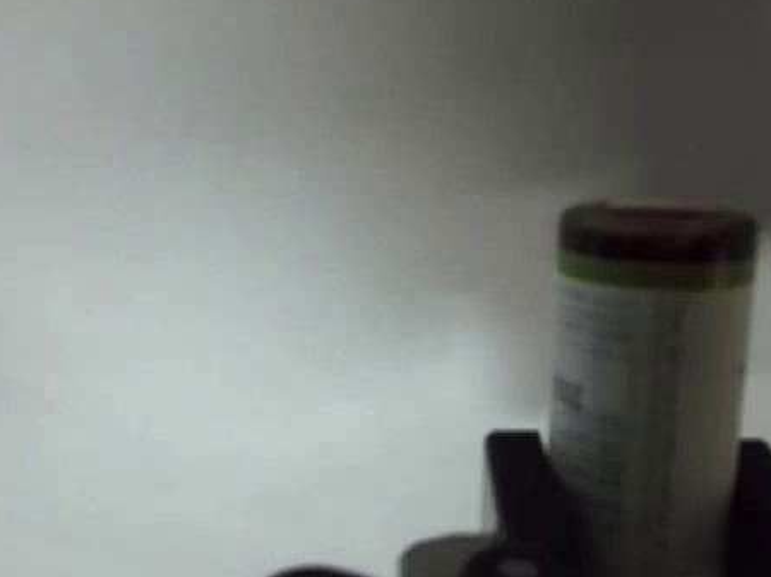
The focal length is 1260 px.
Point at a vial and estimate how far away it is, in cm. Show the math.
Position in the image: (657, 358)
Opposite edges: (557, 471), (731, 485)
Apparent size = sqrt((731 - 557)^2 + (485 - 471)^2) = 175 px
True size ≈ 2.2 cm
Depth = focal length * true size / apparent size = 1260 * 2.2 / 175 = 15.8 cm
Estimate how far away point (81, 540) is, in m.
0.256
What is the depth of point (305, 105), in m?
0.227
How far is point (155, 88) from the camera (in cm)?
22.7
